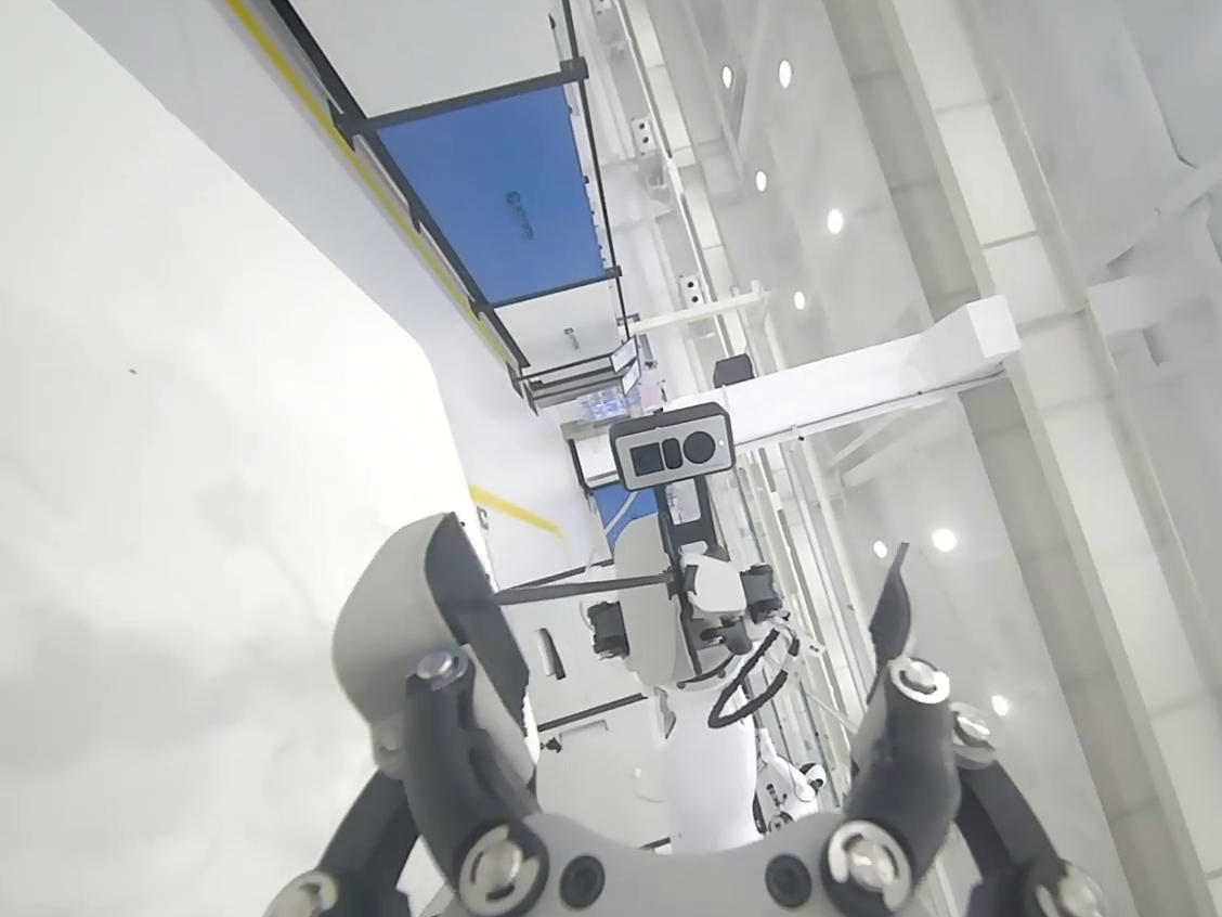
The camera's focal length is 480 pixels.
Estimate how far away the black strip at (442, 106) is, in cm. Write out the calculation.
Actual size ≈ 90.7 cm
Edge pixels: (351, 132), (586, 66)
Size in pixels = √((586 − 351)² + (132 − 66)²) = 244 px
Distance = focal length × actual size ÷ size in pixels = 480 × 90.7 ÷ 244 = 178.4 cm
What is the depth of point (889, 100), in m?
3.29
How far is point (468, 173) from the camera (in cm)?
207.8
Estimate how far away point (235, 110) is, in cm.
132.1
